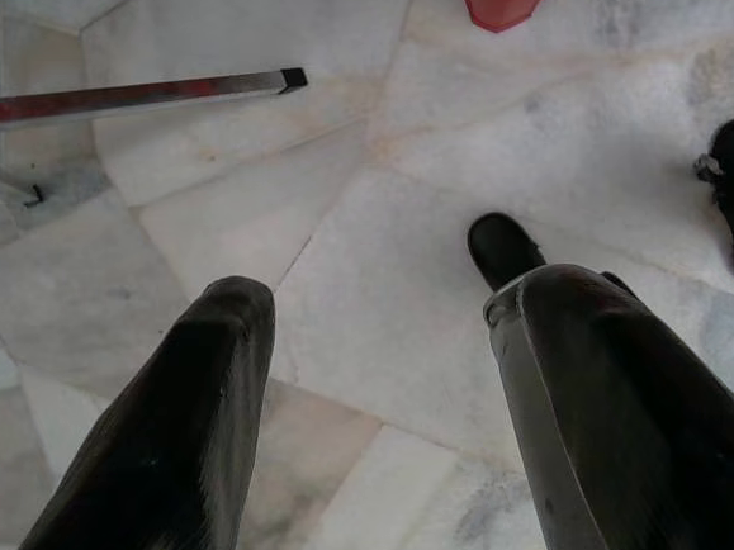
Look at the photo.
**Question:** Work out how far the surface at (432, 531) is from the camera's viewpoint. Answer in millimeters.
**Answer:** 731 millimeters.

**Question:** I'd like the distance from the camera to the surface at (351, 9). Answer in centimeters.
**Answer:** 59.8 centimeters.

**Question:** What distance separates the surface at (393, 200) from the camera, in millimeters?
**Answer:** 637 millimeters.

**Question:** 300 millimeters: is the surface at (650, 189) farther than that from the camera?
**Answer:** Yes.

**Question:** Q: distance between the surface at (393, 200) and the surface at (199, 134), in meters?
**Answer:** 0.261 meters.

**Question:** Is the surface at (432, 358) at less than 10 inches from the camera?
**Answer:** No.

